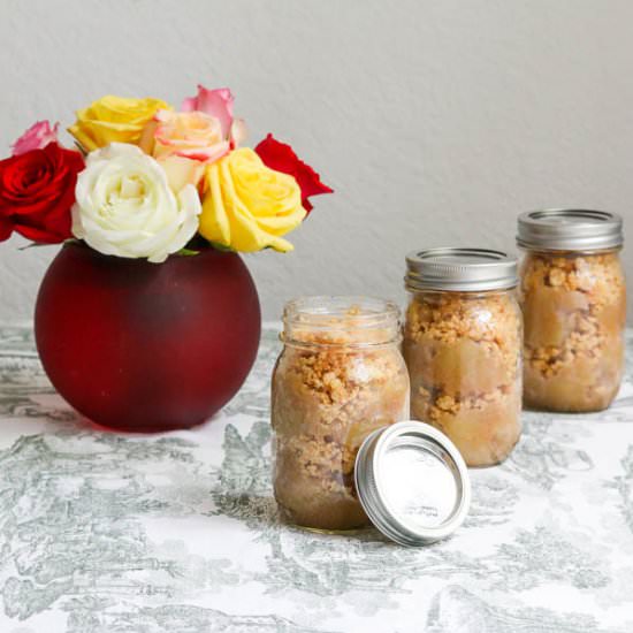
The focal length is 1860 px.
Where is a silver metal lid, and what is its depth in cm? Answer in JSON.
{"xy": [412, 482], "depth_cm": 107.8}
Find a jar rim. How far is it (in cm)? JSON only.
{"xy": [341, 320], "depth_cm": 109.5}
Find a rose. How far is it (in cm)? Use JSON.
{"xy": [131, 206], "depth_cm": 118.7}
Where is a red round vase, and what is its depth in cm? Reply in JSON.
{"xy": [147, 336], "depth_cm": 124.3}
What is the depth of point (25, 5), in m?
1.662
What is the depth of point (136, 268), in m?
1.243
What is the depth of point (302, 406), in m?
1.087
